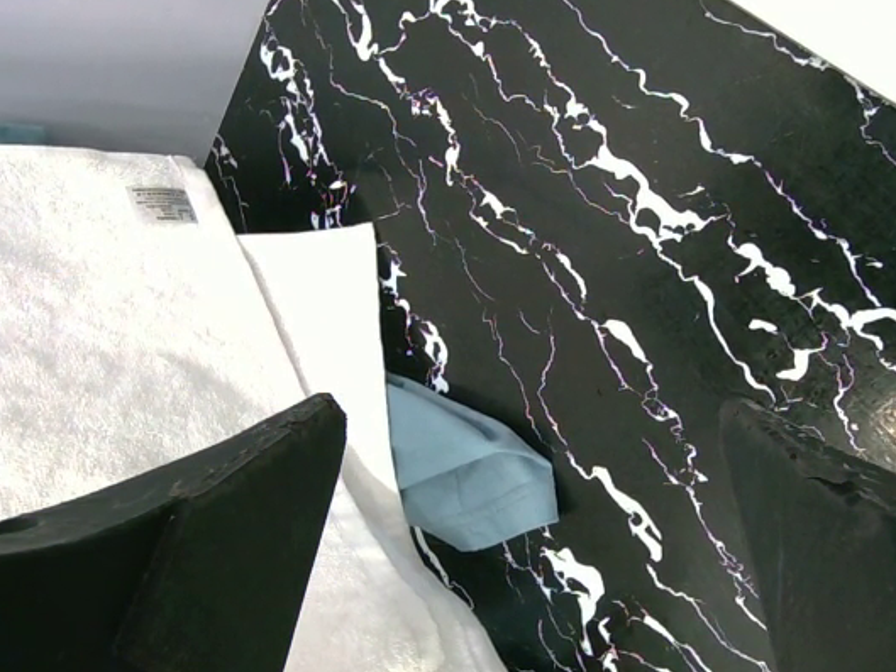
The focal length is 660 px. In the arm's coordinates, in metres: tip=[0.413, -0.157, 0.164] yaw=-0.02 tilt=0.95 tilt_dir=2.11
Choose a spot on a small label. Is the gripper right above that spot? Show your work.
Small label: at (158, 203)
Spot straight below the gripper: (754, 346)
Gap right in the picture ≈ -0.317 m
Gap up in the picture ≈ 0.064 m
Picture right, in the arm's axes = (cos(yaw), sin(yaw)) = (cos(-0.02), sin(-0.02)) = (1.000, -0.020)
Picture up, in the arm's axes = (-sin(yaw), cos(yaw)) = (0.020, 1.000)
Move = gap right * picture right + gap up * picture up = -0.317 * (1.000, -0.020) + 0.064 * (0.020, 1.000) = (-0.316, 0.070) m
Target = tip + move = (0.413, -0.157) + (-0.316, 0.070) = (0.097, -0.087) m
Distance to move = sqrt((-0.316)^2 + 0.070^2) = 0.324 m
Lined up (within 0.02 m)? 0.324 >= 0.02, so no
